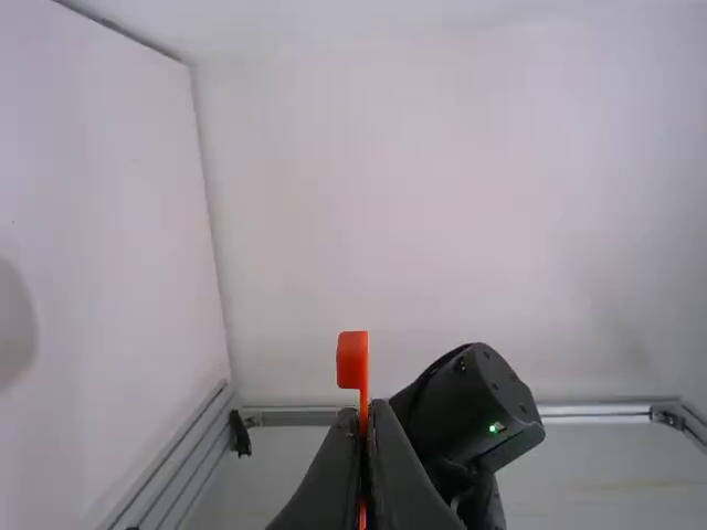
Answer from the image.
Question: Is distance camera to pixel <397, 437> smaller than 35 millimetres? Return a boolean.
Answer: False

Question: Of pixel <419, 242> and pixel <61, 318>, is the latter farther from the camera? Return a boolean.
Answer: False

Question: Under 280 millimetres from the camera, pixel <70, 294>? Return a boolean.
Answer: False

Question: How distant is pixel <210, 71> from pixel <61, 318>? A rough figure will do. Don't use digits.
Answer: Five hundred eighty-eight millimetres.

